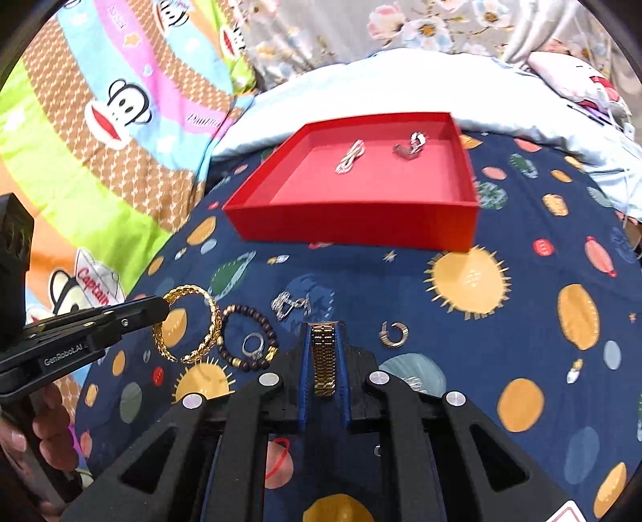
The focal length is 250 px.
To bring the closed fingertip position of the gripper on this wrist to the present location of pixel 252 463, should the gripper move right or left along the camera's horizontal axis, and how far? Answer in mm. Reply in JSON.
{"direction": "left", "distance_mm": 18}

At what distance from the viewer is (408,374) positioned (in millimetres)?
143

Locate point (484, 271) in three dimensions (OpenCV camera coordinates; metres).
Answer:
(0.129, 0.000, 0.167)

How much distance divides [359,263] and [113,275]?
42.8cm

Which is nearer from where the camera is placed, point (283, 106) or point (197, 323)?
point (197, 323)

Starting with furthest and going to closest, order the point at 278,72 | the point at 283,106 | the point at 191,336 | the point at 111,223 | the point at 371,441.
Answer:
the point at 278,72 → the point at 283,106 → the point at 111,223 → the point at 191,336 → the point at 371,441

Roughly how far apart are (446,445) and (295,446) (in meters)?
0.114

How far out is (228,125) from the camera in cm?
56.5

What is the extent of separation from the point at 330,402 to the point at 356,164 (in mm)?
293

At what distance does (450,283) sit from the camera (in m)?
0.172

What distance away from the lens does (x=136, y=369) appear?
0.675 ft

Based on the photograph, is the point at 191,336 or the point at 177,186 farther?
the point at 177,186

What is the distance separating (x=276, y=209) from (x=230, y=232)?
11.4 centimetres

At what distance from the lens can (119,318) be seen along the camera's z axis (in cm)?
11.4

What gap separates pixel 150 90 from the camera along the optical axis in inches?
16.53

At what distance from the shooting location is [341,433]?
132 mm

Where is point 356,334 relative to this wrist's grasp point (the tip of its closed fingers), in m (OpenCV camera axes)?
(0.023, 0.009, 0.043)

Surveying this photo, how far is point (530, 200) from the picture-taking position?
0.636ft

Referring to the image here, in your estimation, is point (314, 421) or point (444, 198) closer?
point (314, 421)

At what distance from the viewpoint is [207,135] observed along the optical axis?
51.6 cm

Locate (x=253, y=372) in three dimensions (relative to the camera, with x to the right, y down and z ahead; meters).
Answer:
(-0.053, 0.079, 0.176)

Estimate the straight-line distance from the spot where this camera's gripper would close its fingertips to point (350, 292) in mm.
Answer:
72

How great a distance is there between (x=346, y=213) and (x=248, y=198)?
142 mm

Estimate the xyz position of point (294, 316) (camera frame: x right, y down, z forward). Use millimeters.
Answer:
(-22, 37, 197)

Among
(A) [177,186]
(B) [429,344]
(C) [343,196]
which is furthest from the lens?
(A) [177,186]

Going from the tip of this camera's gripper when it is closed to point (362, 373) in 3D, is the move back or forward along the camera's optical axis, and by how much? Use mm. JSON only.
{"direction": "back", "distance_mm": 45}

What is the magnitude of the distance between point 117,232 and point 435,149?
55.5cm
